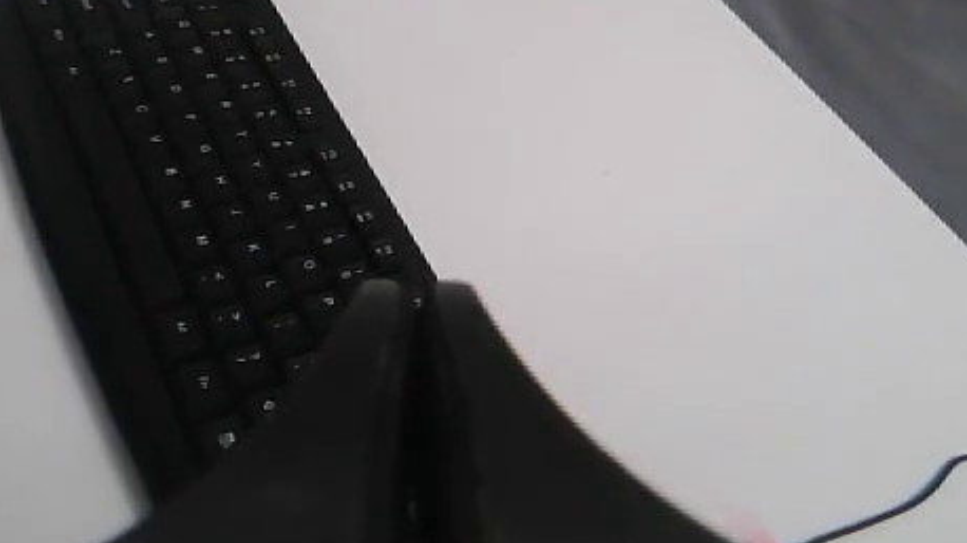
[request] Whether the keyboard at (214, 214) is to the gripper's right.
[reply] nope
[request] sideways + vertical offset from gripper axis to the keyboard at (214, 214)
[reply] You'd move 77mm left and 115mm down.
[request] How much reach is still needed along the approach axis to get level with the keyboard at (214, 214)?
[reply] The keyboard at (214, 214): 293mm.
